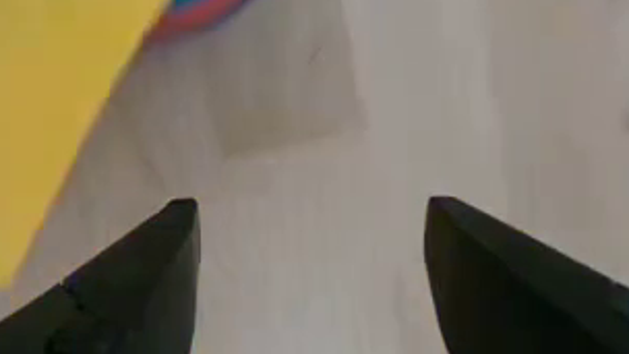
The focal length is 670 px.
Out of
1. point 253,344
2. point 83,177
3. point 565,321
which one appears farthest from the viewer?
point 253,344

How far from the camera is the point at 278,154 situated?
8.69 inches

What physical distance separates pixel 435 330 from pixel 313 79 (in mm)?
98

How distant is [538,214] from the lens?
25.1cm

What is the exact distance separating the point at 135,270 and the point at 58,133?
0.069 m

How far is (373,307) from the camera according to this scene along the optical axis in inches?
9.37

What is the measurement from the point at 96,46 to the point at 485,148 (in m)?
0.152

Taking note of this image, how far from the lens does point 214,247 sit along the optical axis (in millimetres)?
219

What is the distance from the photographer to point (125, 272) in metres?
0.076

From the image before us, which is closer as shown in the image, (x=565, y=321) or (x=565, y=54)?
(x=565, y=321)

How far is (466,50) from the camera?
0.768 ft

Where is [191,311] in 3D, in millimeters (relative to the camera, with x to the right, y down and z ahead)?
(-17, 19, 94)

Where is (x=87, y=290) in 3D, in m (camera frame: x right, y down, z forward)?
(-0.024, 0.012, 0.071)

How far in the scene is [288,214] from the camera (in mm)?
225

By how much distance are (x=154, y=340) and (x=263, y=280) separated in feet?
0.497

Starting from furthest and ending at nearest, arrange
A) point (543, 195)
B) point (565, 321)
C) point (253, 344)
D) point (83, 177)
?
point (543, 195)
point (253, 344)
point (83, 177)
point (565, 321)

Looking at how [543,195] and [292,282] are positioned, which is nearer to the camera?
[292,282]

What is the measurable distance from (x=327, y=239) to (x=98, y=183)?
3.08 inches

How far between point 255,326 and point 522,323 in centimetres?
15.7

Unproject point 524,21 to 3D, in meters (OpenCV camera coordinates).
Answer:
(0.073, -0.055, 0.239)

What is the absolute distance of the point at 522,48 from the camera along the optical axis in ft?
0.787

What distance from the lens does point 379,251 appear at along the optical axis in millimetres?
236
